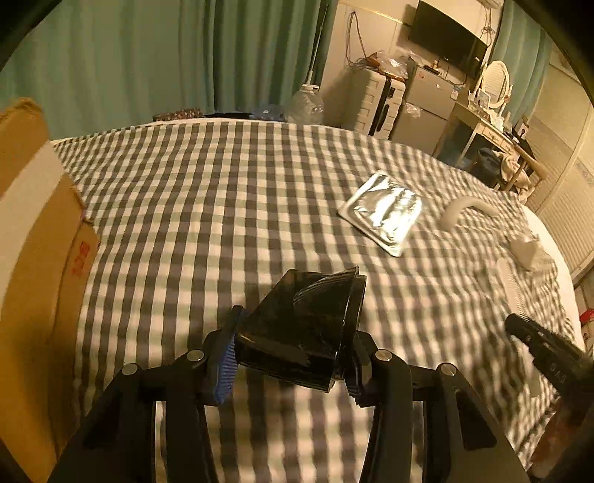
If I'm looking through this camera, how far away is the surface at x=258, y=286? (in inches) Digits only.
6.1
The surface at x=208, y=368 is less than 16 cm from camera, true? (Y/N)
Y
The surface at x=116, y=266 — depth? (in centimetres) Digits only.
14.4
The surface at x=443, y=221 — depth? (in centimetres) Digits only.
22.0
